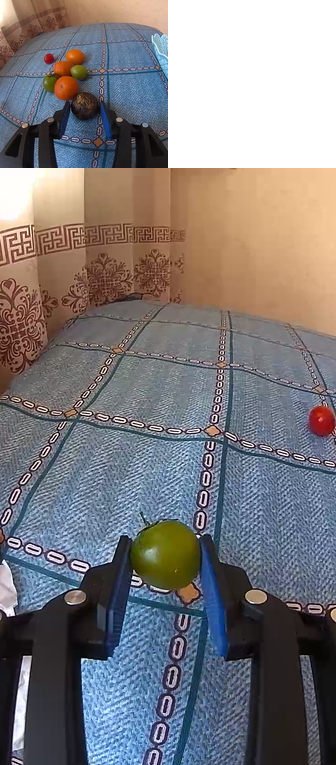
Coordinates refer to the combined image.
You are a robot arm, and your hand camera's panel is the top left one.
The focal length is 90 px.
Depth order question: does the spot at pixel (93, 125) come after the lime-green fruit near (79, 72) going away from the camera? Answer yes or no.
no
For this image, determine the depth of the red tomato near (48, 58). In inches, please.
8.5 inches
Looking at this photo, what's the depth of the green tomato near (49, 82)? In inches, please.
5.6 inches
i need the depth for the spot at pixel (98, 135)
In inches, please.
4.0 inches
distance camera the dark brown wrinkled fruit near (85, 106)
In inches, please.
4.3 inches
Who's closer to the camera, the spot at pixel (142, 125) or the spot at pixel (125, 69)?
the spot at pixel (142, 125)
How far away does the spot at pixel (111, 8) sit from the point where this was shot? In inches, please.
27.0 inches
I'd like to know the distance between the green tomato near (49, 82) and the lime-green fruit near (79, 72). In inches, please.
2.2 inches
